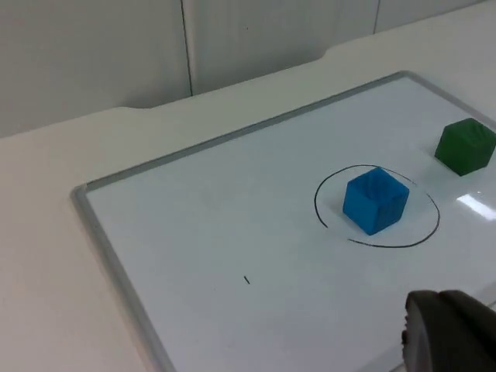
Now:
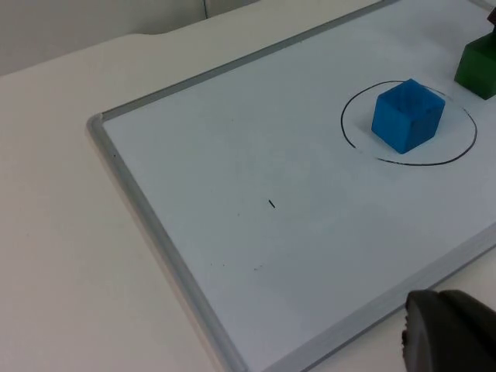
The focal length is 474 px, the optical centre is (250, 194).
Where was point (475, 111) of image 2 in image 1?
[440, 197]
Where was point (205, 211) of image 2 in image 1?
[182, 286]
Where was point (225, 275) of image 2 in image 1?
[198, 353]
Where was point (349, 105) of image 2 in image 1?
[322, 185]
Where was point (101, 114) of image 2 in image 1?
[86, 184]
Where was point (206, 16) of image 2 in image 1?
[191, 93]
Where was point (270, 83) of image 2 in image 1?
[250, 161]
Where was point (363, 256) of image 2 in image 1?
[332, 337]
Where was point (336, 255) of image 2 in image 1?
[307, 335]
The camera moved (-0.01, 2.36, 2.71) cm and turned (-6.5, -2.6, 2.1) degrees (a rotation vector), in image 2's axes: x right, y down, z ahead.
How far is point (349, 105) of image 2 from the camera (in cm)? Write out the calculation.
Match in image 1: (322, 185)
Lens distortion: small
Without the rotation = (322, 185) rotated by (6.5, 2.6, -2.1) degrees = (344, 127)
Parallax in y = 127 - 105 = 22 px
Pixels from centre = 127 - 194 = -67 px
Depth = (focal length * move down - pixels from centre * move ahead) / parallax = (474 * 2.36 - (-67) * 2.71) / 22 = (1118.64 - (-181.57)) / 22 = 1300.21 / 22 = 59.1 cm
